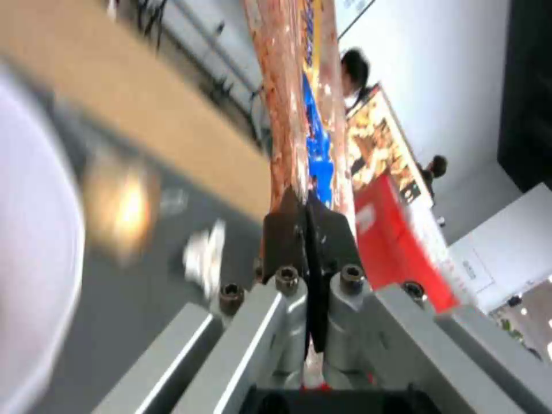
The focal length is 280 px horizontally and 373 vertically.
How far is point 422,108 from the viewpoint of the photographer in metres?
4.064

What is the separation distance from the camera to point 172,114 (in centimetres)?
56.8

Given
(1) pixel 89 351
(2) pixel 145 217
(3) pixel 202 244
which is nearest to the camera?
(1) pixel 89 351

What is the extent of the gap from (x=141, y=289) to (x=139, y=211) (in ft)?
0.228

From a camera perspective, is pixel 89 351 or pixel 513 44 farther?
pixel 513 44

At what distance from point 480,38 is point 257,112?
3185 mm

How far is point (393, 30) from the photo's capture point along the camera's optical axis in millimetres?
3218

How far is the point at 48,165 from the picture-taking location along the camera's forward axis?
195 millimetres

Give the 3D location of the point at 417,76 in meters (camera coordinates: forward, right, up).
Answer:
(3.693, 1.854, 1.292)

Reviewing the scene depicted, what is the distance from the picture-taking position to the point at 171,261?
37.9cm

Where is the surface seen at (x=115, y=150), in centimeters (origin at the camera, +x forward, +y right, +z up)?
(39.3, -22.7, 5.9)

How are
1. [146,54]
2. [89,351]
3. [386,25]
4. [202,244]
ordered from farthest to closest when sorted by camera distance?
[386,25], [146,54], [202,244], [89,351]

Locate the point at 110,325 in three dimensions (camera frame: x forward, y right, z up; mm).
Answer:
(278, -166, -88)

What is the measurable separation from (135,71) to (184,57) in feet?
8.657

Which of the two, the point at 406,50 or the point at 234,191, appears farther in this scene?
the point at 406,50

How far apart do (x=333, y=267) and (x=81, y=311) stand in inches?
10.33

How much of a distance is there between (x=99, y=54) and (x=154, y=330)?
14.81 inches

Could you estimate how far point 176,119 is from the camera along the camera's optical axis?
569 millimetres

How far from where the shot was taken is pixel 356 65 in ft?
6.419

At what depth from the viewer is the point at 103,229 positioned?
284 millimetres

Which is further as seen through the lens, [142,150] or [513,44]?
[513,44]

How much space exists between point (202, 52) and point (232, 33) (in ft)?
1.165

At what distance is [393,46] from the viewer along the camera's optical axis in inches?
131.50
